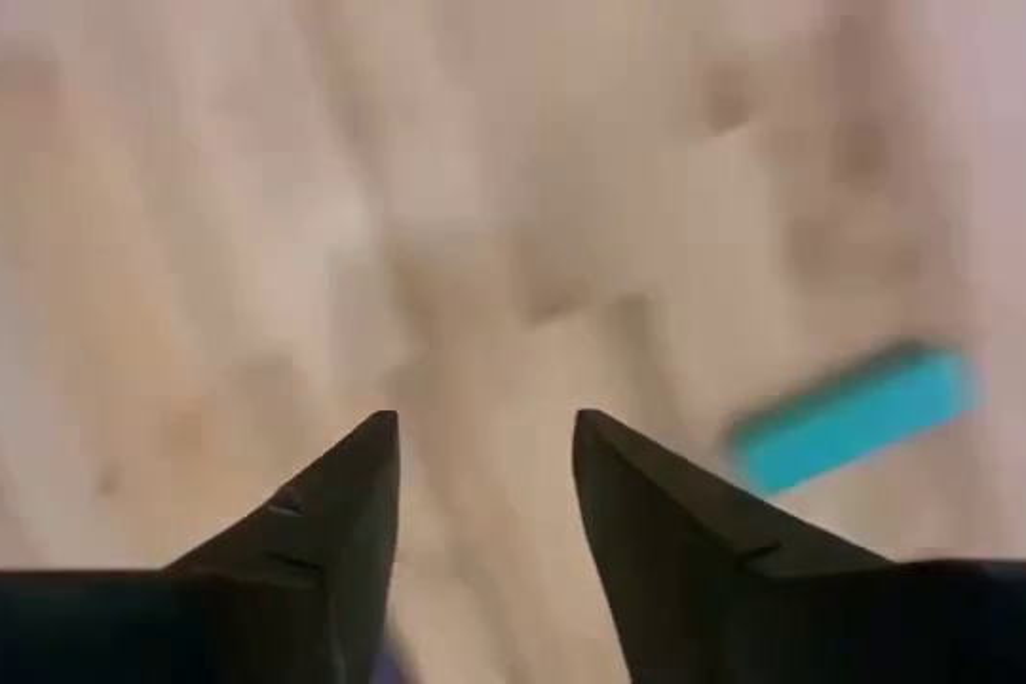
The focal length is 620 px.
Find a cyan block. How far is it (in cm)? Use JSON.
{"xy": [897, 398], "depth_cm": 20.9}
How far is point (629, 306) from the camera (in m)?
0.221
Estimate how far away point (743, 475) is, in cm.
23.1
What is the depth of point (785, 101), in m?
0.205
